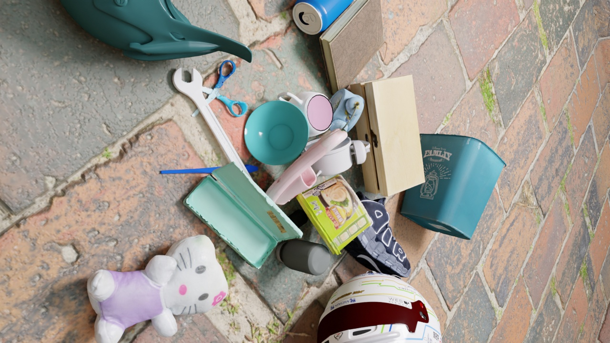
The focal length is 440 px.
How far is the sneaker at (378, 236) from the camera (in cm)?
101.3
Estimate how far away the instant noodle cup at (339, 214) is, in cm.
85.3
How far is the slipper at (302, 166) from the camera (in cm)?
78.8
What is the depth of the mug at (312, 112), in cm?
85.7
